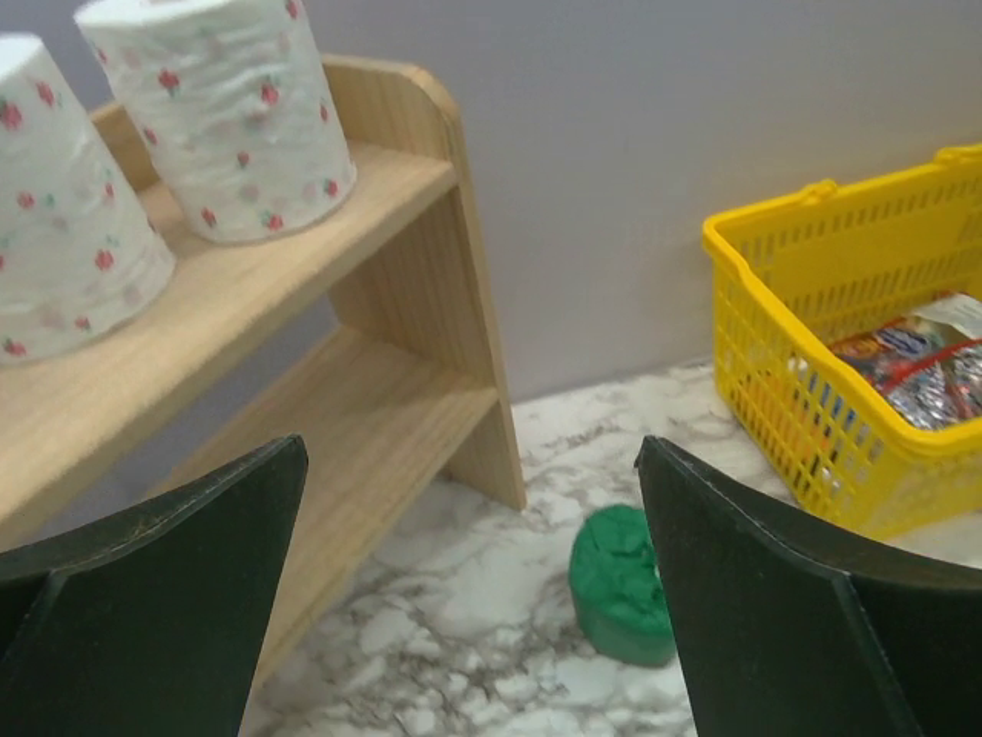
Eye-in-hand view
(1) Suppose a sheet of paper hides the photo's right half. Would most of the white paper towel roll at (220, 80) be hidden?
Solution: no
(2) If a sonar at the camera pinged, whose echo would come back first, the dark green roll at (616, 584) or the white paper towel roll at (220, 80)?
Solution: the white paper towel roll
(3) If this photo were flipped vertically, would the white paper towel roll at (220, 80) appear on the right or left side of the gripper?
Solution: left
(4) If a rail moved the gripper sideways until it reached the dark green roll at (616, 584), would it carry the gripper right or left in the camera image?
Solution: right
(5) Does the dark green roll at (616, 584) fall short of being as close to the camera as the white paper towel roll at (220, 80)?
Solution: yes
